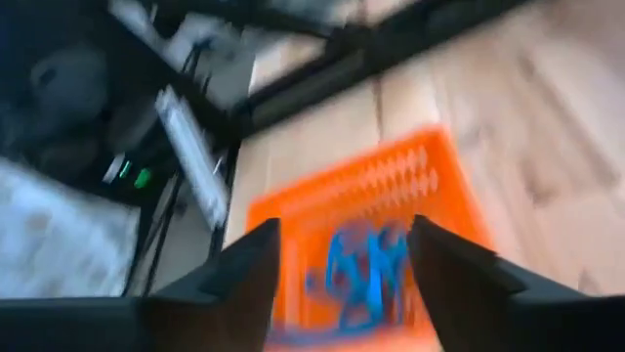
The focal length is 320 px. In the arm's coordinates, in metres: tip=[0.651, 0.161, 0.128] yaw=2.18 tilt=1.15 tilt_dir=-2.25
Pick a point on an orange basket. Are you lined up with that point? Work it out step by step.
Orange basket: at (400, 182)
Going straight down, the gripper lands at: (447, 321)
Gap right in the picture ~ -0.001 m
Gap up in the picture ~ 0.084 m
Picture right, in the arm's axes = (cos(yaw), sin(yaw)) = (cos(2.18), sin(2.18)) = (-0.572, 0.820)
Picture up, in the arm's axes = (-sin(yaw), cos(yaw)) = (-0.820, -0.572)
Move = gap right * picture right + gap up * picture up = -0.001 * (-0.572, 0.820) + 0.084 * (-0.820, -0.572) = (-0.068, -0.049) m
Target = tip + move = (0.651, 0.161) + (-0.068, -0.049) = (0.583, 0.112) m
Distance to move = sqrt((-0.068)**2 + (-0.049)**2) = 0.084 m
Lined up (within 0.02 m)? 0.084 >= 0.02, so no
